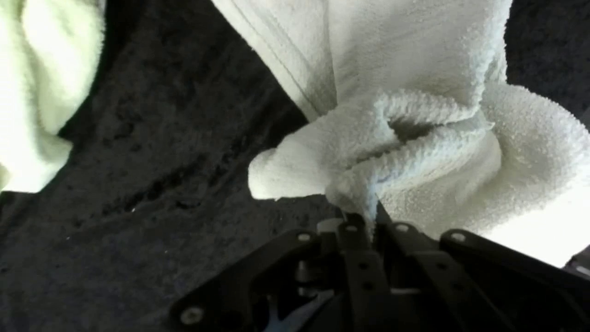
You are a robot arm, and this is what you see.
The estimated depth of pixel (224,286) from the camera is 9.5 cm.
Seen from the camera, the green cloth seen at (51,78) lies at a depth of 16.4 cm.
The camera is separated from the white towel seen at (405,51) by 16.8 cm.
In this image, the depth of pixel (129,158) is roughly 23.1 cm.
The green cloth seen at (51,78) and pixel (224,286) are 14.2 cm apart.
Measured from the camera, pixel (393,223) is 13.4 cm away.
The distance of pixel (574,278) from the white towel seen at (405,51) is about 11.7 cm.
